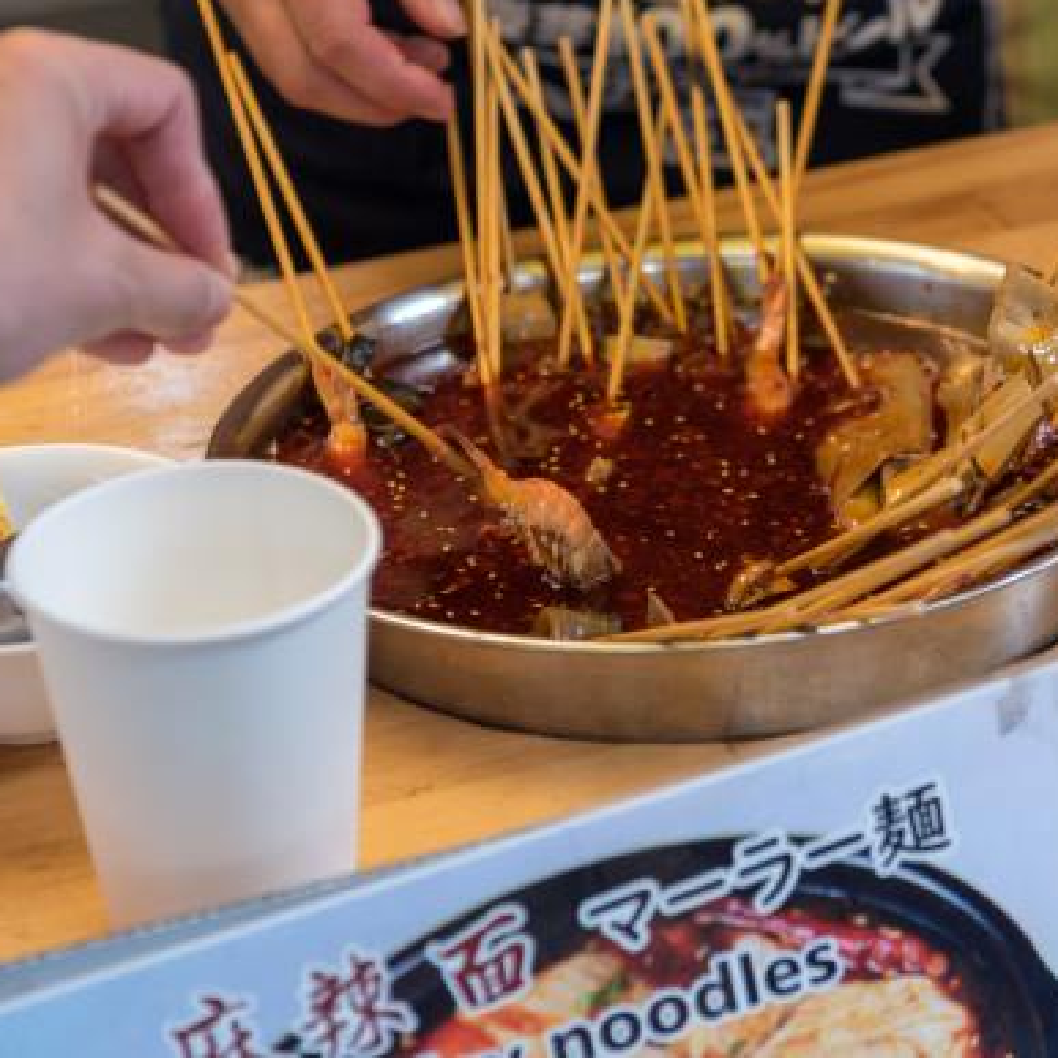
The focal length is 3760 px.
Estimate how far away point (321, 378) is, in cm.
99.6
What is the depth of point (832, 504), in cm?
96.3
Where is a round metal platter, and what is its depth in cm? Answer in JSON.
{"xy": [742, 662], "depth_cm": 87.1}
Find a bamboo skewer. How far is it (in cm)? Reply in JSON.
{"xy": [1004, 515], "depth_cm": 91.9}
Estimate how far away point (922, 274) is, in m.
1.072
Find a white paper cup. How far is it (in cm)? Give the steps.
Pixel: (206, 676)
Endpoints: (195, 463), (211, 906)
Size in pixels = √((211 - 195)² + (906 - 463)²) = 443 px
Actual size ≈ 9.5 cm
Distance = focal length · actual size / size in pixels = 3760 · 9.5 / 443 = 80.6 cm
